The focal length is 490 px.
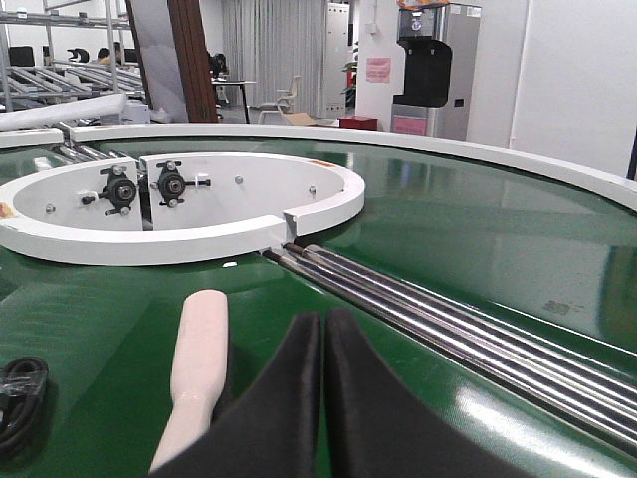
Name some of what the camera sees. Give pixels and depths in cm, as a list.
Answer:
- broom [198,358]: 33.8 cm

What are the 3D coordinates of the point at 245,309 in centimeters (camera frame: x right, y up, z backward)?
(-7.9, -9.2, -52.5)

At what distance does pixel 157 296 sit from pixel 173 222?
0.624 metres

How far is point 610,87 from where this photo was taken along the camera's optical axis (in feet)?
9.594

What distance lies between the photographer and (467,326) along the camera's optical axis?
0.499 m

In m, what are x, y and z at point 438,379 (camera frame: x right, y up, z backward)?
(0.100, -0.131, -0.415)

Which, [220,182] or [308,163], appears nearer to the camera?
[308,163]

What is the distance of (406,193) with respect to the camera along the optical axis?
1.004 m

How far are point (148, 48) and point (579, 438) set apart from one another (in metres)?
2.249

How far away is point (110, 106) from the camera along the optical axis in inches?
72.90

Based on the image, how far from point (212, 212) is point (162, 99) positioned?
1.277 m

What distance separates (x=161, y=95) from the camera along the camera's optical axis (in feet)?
7.306

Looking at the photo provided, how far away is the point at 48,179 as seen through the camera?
90.0 centimetres

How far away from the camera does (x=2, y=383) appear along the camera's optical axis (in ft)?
1.193

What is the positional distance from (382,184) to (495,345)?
25.26 inches

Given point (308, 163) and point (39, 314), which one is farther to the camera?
point (308, 163)

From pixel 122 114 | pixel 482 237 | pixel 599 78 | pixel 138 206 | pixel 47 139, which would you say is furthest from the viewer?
pixel 599 78

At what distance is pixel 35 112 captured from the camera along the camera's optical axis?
1773mm
